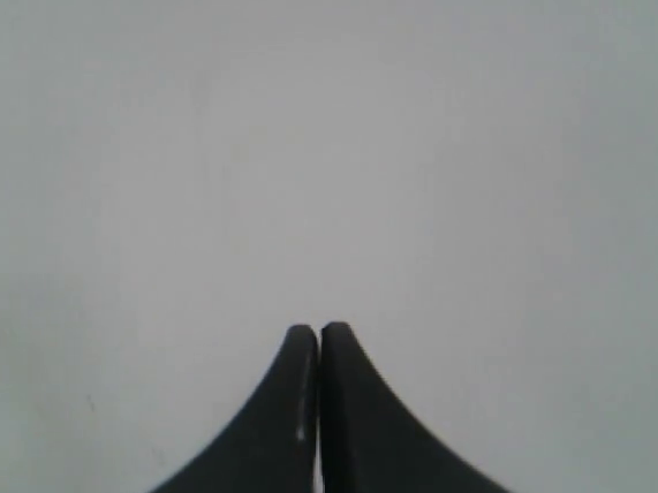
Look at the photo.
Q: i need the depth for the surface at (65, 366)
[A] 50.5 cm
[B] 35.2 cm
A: [B]
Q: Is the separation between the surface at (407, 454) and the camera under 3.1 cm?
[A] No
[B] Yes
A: [A]
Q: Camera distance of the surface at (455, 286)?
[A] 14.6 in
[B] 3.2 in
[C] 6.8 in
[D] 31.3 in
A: [A]
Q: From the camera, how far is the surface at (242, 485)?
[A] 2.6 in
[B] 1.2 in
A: [A]
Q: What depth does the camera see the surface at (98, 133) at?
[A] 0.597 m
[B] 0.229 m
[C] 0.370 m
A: [C]
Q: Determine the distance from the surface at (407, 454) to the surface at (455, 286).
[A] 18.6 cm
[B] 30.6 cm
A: [B]
